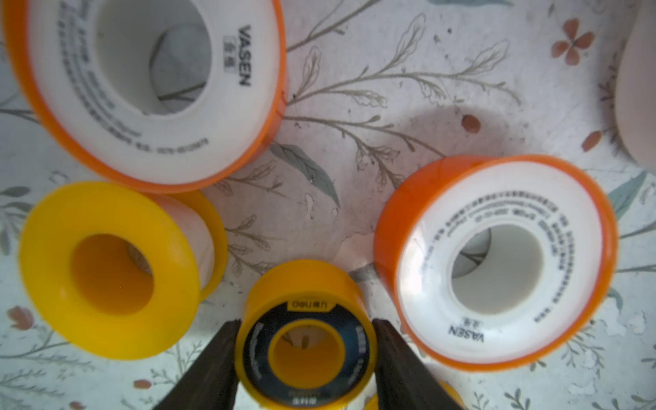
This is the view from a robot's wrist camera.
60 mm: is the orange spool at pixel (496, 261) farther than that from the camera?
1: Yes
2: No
1
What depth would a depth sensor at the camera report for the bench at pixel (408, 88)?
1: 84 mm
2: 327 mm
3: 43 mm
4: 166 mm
1
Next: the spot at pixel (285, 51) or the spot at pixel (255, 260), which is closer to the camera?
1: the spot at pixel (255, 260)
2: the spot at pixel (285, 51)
2
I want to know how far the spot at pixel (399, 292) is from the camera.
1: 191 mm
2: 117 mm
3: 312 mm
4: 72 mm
4
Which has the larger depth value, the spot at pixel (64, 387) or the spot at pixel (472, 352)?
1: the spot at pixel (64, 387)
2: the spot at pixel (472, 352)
1
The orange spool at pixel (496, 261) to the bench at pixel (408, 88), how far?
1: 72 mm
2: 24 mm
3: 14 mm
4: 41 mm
1
